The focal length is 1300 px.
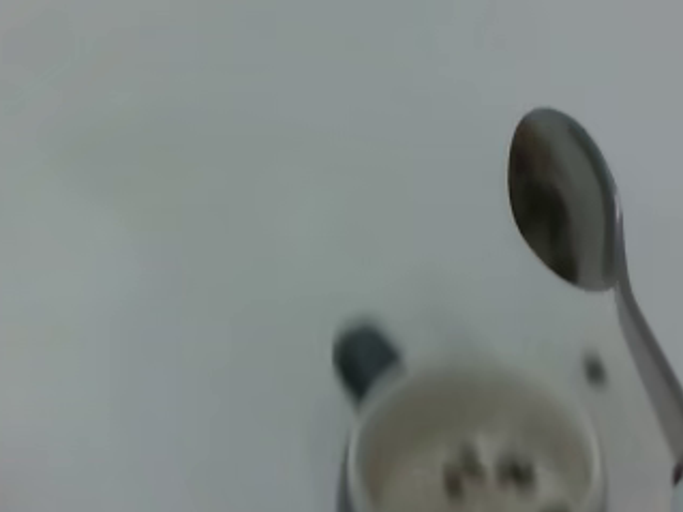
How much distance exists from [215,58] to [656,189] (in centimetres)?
20.2

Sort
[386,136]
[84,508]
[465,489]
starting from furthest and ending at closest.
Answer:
1. [386,136]
2. [84,508]
3. [465,489]

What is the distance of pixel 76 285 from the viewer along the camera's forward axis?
54.4 centimetres

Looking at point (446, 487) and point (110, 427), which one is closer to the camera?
point (446, 487)

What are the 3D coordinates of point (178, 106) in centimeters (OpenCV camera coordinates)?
(-7.3, -6.7, 58.2)

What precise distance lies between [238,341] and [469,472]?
0.480ft

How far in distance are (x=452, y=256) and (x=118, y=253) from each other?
0.141 m

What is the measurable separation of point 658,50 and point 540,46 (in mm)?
49

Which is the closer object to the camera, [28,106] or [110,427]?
[110,427]

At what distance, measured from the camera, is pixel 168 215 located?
1.825 feet

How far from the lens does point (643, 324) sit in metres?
0.517

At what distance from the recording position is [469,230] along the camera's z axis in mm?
542

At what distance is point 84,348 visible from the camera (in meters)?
0.530

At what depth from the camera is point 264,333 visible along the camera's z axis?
52.8 cm

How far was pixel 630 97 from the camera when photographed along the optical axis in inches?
22.28

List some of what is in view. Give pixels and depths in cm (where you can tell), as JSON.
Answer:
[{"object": "grey cup", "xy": [476, 485], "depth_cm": 40.9}, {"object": "spoon", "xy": [598, 270]}]

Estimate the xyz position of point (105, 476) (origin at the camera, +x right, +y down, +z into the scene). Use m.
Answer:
(-0.092, 0.087, 0.505)

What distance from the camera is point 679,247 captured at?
53.2 cm
